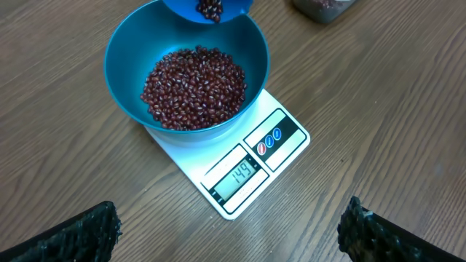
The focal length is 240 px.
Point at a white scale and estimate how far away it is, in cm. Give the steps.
Position in the image: (231, 163)
Opposite edges: (187, 176), (272, 96)
Apparent span = sqrt((272 - 187)**2 + (176 - 96)**2) = 117 px
True span ~ 15.2 cm
Depth = focal length * true span / apparent span = 240 * 15.2 / 117 = 31.2 cm
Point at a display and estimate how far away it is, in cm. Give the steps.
Position in the image: (234, 180)
Opposite edges: (219, 194), (250, 164)
Apparent span = sqrt((250 - 219)**2 + (194 - 164)**2) = 43 px
True span ~ 5.2 cm
Depth = focal length * true span / apparent span = 240 * 5.2 / 43 = 29.0 cm
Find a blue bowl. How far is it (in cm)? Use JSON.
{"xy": [154, 32], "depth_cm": 28.4}
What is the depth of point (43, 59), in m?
0.352
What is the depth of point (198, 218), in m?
0.285
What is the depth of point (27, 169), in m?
0.296
